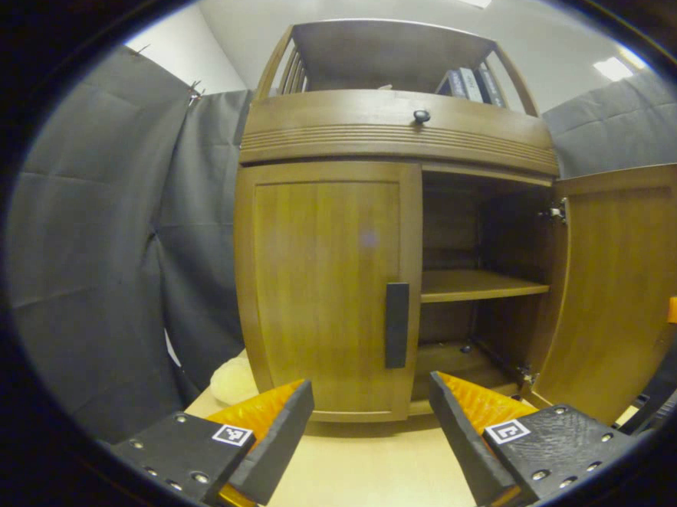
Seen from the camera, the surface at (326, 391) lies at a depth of 36 centimetres.
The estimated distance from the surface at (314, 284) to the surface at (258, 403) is 25 centimetres.
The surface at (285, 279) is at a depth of 35 centimetres.
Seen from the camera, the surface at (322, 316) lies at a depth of 35 centimetres.
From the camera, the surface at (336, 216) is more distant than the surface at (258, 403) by 25 centimetres.
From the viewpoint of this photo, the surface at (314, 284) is 35 centimetres away.
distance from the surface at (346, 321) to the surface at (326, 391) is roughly 16 centimetres
